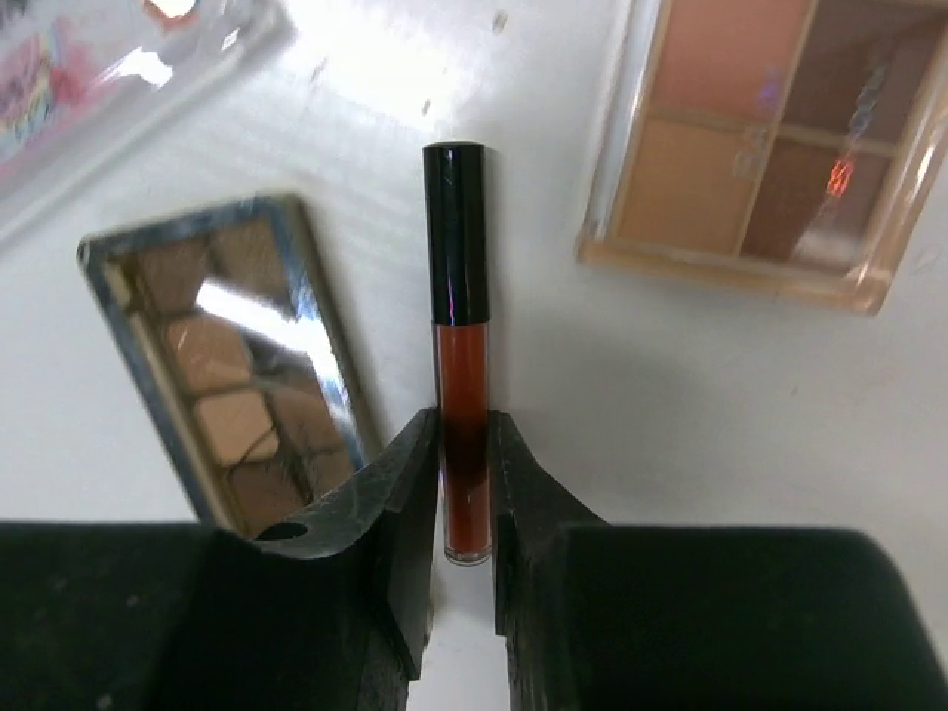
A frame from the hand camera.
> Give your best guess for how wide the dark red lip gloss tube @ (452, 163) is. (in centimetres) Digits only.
1.2
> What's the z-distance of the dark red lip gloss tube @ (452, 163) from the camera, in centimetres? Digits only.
12.2
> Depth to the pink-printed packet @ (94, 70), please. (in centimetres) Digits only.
12.8
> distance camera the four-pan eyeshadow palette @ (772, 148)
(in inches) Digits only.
4.9
